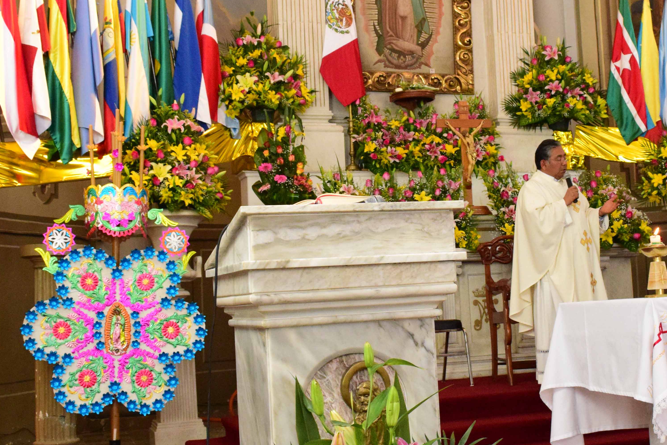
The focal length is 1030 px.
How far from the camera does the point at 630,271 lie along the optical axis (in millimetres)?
8753

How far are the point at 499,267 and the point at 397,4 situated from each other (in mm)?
3105

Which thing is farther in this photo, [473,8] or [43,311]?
[473,8]

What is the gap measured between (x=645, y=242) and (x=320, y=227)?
577cm

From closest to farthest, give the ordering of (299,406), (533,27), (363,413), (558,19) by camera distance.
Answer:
1. (299,406)
2. (363,413)
3. (533,27)
4. (558,19)

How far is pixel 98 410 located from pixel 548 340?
2896mm

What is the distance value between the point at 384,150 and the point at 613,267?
2.30 meters

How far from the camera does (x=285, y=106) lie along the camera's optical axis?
8.98 m

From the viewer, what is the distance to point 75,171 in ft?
29.8

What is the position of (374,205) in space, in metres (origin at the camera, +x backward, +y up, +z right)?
(-3.57, 0.06, 0.14)

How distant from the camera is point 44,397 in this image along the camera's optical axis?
25.2 feet

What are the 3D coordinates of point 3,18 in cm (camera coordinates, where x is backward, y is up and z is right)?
(-793, 151, -243)

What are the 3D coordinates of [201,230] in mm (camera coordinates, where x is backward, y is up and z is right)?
(-11435, -82, -1424)

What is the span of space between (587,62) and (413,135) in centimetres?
412

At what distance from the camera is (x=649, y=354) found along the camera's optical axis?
426cm

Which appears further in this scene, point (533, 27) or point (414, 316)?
point (533, 27)

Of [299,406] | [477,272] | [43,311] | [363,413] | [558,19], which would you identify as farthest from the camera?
[558,19]

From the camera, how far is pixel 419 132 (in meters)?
9.45

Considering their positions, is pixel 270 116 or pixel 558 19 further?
pixel 558 19

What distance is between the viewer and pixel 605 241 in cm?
834

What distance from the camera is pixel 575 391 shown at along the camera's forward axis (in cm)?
492

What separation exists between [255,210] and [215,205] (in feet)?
16.8

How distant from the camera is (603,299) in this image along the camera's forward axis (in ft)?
20.0
